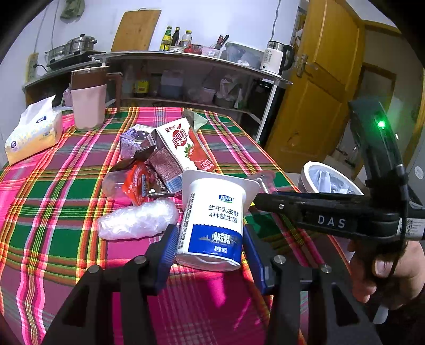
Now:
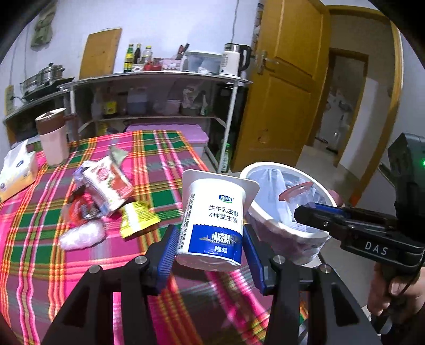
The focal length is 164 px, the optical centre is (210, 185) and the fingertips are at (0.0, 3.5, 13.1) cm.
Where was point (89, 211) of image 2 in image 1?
[152, 184]
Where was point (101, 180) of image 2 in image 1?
[177, 145]
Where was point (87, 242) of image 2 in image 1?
[152, 230]
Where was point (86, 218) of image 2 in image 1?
[150, 194]
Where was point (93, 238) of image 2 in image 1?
[162, 224]
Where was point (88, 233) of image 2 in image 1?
[154, 216]
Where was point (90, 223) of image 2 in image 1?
[158, 201]
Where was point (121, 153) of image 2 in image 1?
[198, 119]
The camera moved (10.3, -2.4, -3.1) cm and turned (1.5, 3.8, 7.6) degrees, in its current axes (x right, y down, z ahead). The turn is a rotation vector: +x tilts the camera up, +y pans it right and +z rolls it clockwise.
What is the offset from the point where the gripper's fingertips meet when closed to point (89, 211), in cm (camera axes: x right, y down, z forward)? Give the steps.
Same point in image 1: (152, 184)
Lens distortion: too large to triangulate
Depth ≈ 17.7 cm
Right of the camera ≈ -16.6 cm
Down from the camera ≈ 3.5 cm
From the fingertips = (right, down, depth) - fingertips = (-16.6, 3.5, 17.7) - (0.0, 3.5, 13.1) = (-16.6, 0.0, 4.6) cm
Between the fingers? no
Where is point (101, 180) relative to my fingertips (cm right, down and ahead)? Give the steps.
Same point in image 1: (177, 145)
Lens distortion: too large to triangulate
Depth ≈ 19.1 cm
Right of the camera ≈ -15.3 cm
Down from the camera ≈ -0.7 cm
From the fingertips = (right, down, depth) - fingertips = (-15.3, -0.7, 19.1) - (0.0, 3.5, 13.1) = (-15.3, -4.2, 6.0) cm
Between the fingers? no
